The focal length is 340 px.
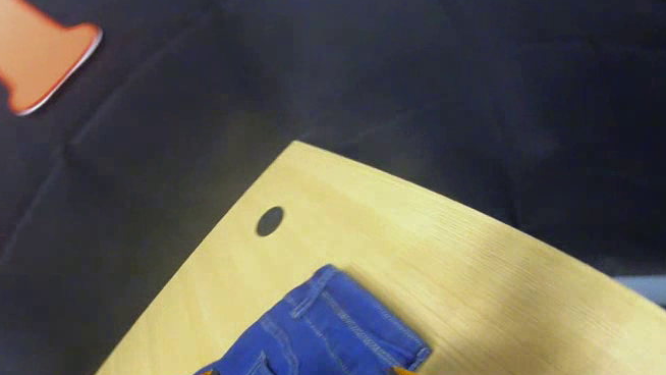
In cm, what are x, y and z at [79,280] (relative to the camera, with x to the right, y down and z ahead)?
(-43.6, 16.5, 41.6)

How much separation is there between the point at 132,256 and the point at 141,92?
0.32m

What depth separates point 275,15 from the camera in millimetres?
458

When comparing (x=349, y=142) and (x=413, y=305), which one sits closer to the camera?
(x=413, y=305)

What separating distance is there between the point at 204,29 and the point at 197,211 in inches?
13.69

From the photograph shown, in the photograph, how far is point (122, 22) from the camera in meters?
0.33

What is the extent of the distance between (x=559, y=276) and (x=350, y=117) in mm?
464

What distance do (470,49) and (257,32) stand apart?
0.33 metres

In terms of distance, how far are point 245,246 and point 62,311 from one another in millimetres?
381

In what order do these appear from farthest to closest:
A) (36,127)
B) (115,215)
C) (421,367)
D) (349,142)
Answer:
1. (349,142)
2. (115,215)
3. (36,127)
4. (421,367)

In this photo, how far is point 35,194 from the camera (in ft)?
1.12

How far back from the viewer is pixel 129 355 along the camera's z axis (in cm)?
43.9

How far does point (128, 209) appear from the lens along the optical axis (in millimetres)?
452

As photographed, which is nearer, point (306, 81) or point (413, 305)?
point (413, 305)

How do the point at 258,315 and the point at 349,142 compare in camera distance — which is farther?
the point at 349,142

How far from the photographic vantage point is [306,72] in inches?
21.22

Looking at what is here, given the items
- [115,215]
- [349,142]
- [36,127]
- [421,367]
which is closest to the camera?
[421,367]

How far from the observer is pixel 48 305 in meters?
0.37

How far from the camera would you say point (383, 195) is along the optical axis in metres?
0.41

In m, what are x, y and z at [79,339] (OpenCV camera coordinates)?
(-0.482, 0.310, 0.415)

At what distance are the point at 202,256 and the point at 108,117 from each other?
1.039ft

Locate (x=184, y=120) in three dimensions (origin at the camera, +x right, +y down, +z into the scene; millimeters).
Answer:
(-221, -124, 455)

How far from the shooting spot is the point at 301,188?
1.701 feet
